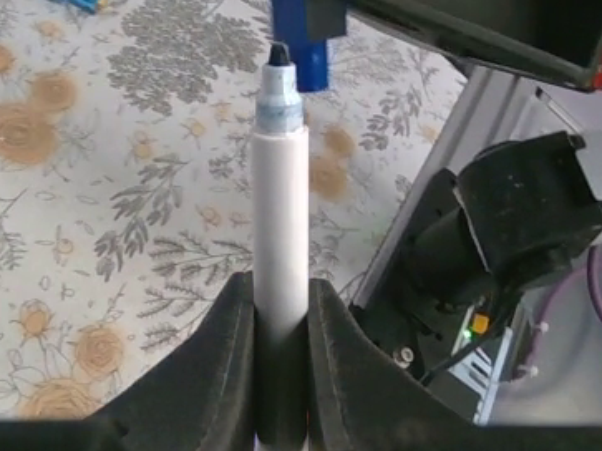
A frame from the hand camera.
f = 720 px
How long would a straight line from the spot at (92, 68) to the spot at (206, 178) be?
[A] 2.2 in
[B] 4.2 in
B
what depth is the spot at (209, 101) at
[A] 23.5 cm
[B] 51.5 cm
B
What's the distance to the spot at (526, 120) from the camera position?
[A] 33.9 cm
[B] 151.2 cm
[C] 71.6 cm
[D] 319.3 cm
C
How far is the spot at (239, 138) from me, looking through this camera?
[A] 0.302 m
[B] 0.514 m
B
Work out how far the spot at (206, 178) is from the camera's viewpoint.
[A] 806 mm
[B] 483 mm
B
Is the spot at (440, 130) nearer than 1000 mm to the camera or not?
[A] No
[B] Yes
B
